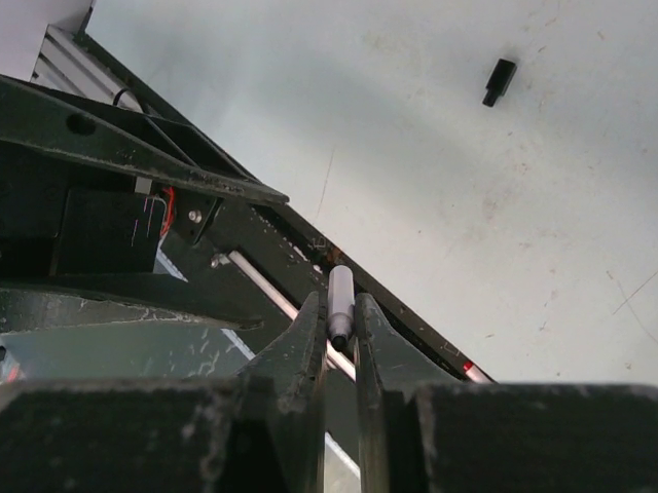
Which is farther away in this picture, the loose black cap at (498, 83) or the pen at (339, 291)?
The loose black cap

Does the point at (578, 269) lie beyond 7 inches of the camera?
Yep

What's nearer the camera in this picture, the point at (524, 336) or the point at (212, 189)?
The point at (212, 189)

